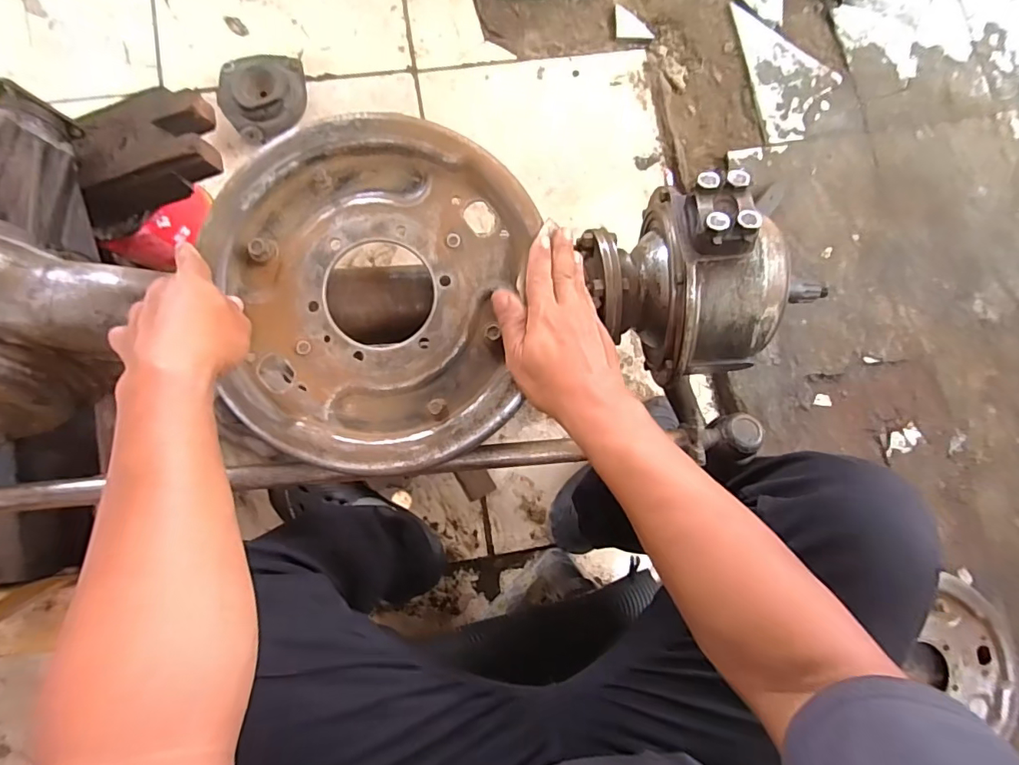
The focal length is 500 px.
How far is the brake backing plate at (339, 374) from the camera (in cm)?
42.4
